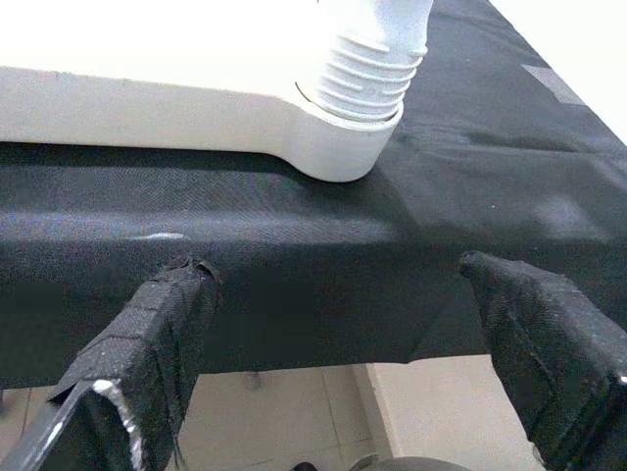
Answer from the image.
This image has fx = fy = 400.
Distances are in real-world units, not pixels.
* **the spot at x=441, y=153 / the spot at x=110, y=368 distance:** 0.25 m.
* **the spot at x=110, y=368 depth:** 0.06 m.
* **the spot at x=283, y=250 depth from viewpoint:** 0.20 m.
* **estimated depth of the spot at x=154, y=342:** 0.07 m.
* **real distance the spot at x=326, y=289 to the spot at x=154, y=342:** 0.15 m.
* **the spot at x=272, y=210 z distance from camera:** 0.20 m.
* **shallower of the spot at x=353, y=392 and the spot at x=441, y=153:** The spot at x=441, y=153.
